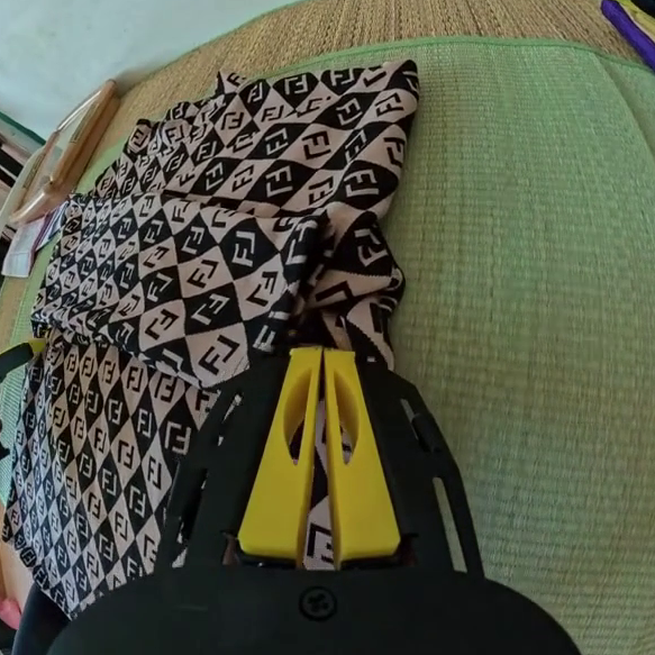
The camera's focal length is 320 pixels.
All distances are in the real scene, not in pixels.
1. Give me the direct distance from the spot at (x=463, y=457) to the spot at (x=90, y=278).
That's roughly 46 centimetres.
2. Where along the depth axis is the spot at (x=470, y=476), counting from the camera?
Close to 16 centimetres.
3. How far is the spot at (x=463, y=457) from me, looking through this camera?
16 centimetres or so.
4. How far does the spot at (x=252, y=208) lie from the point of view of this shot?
I'd estimate 26 centimetres.
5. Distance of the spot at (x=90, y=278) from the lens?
Its depth is about 35 centimetres.
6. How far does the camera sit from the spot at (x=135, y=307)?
Close to 27 centimetres.
